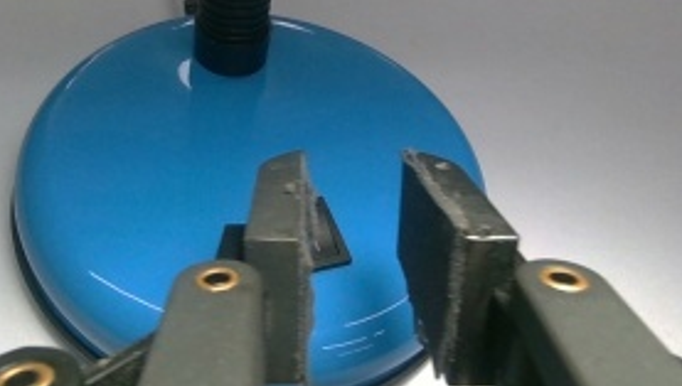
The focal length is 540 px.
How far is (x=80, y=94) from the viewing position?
0.15 m

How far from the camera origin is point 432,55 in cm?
24.6

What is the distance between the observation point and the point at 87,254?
12.4 cm

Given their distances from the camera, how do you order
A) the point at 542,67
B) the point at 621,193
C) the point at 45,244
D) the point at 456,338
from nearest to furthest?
the point at 456,338 < the point at 45,244 < the point at 621,193 < the point at 542,67

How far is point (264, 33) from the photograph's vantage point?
0.17 metres

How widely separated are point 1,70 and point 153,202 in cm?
10.0

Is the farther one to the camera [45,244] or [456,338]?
[45,244]

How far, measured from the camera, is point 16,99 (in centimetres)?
17.7

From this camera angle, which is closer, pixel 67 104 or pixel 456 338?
pixel 456 338

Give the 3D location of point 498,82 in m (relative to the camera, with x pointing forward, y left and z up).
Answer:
(0.244, -0.070, 0.049)

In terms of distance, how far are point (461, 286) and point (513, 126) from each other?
164 millimetres

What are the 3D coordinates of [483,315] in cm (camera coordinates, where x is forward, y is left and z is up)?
(7.9, -2.0, -1.8)

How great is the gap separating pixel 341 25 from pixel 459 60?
5.6 cm

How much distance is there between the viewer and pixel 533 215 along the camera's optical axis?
0.20 metres

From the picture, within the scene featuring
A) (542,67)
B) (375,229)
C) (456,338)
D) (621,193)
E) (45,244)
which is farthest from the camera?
(542,67)

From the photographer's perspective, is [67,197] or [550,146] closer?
[67,197]

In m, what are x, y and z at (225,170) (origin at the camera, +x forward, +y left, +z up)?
(0.147, 0.032, 0.006)

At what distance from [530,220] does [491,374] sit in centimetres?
12.4

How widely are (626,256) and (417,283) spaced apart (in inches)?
5.25

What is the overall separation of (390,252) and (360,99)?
0.06m

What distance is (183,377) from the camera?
54 mm

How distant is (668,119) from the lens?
0.26m

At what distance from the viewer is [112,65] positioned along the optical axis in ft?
0.53
